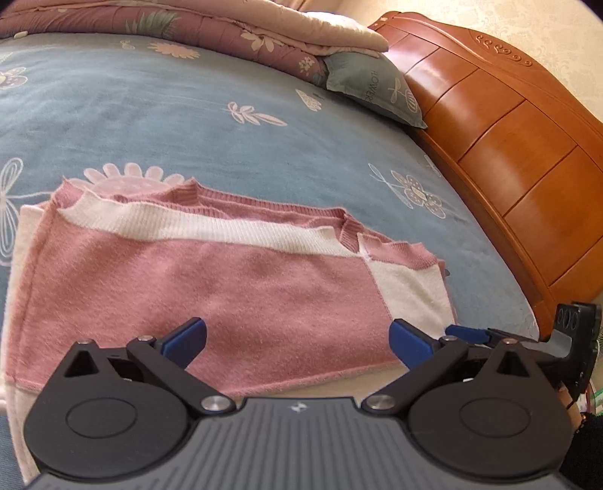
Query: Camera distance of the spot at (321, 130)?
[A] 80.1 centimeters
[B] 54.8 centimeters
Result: B
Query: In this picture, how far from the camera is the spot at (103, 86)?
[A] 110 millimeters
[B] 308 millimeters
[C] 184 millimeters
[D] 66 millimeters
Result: B
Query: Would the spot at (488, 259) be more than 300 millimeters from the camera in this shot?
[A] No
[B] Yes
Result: B
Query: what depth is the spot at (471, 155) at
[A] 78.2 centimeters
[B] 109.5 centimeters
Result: A
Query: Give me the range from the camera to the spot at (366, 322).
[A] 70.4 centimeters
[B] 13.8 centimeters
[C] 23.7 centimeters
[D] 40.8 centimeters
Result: C
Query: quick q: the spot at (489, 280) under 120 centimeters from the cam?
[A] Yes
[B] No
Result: A
